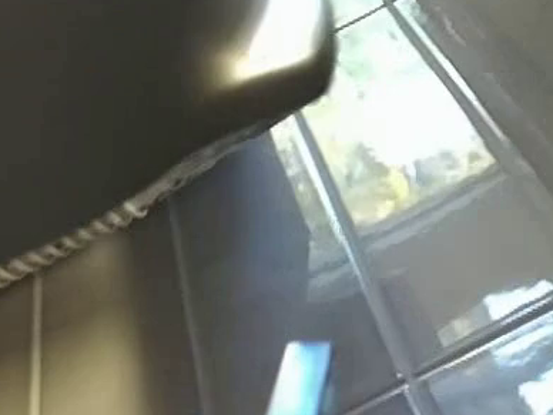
From where the picture was taken, point (x=515, y=121) is about 635 mm away.
The distance of point (x=515, y=121) from point (x=294, y=371) is about 516 mm.
Looking through the camera, point (x=506, y=388) is about 467 mm away.
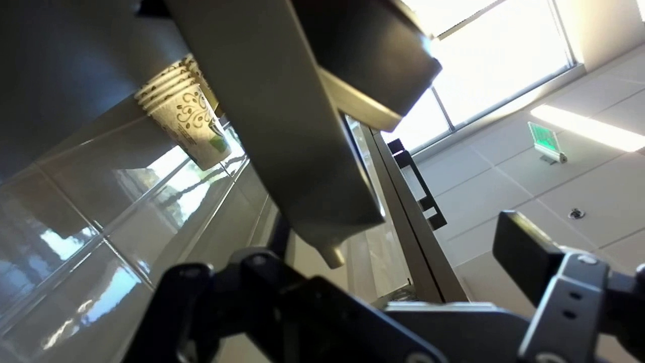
From where the picture was taken, point (x=238, y=235) is about 765 mm away.
The distance of point (x=238, y=235) from point (x=74, y=299) is about 390 mm.
Looking through the camera, point (x=129, y=60) is about 158 mm away.
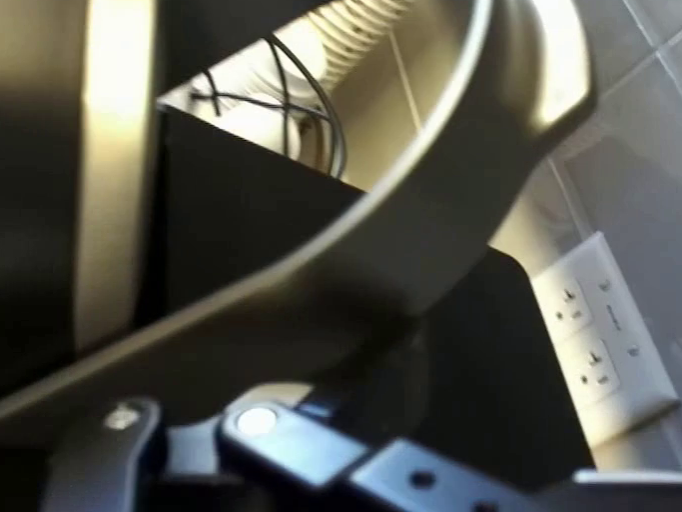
From where the picture was taken, point (x=324, y=330) is about 139 mm away.
The distance of point (x=324, y=330) from point (x=94, y=50) is about 60 mm.
Looking through the camera, point (x=634, y=138) is about 459 mm away.
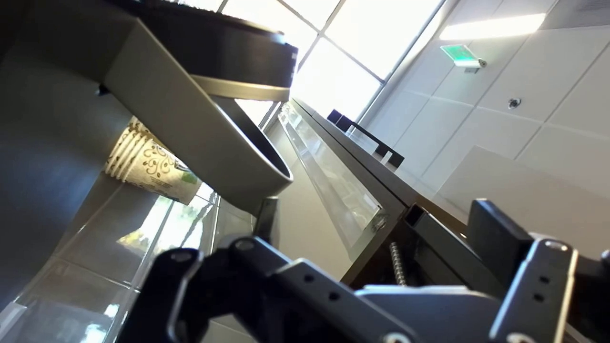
From where the picture was taken, point (x=184, y=293) is about 91 mm away.
The distance of point (x=326, y=94) from point (x=495, y=23) is about 1828 mm.
Looking through the camera, point (x=310, y=55) is about 3961 mm away.
